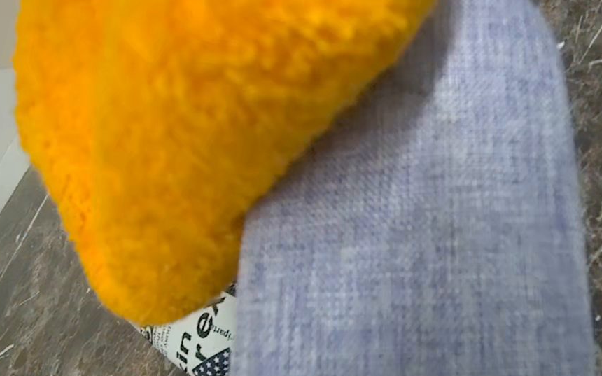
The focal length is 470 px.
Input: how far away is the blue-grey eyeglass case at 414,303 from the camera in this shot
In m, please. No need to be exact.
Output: About 0.07 metres
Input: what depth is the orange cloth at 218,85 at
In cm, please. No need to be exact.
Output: About 7 centimetres
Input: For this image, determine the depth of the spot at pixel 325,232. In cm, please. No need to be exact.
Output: About 8 centimetres
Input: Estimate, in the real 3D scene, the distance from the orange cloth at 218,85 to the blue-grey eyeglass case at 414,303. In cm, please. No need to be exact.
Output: About 4 centimetres
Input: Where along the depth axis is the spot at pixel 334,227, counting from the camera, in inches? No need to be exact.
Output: About 3 inches
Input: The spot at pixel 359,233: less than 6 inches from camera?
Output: Yes
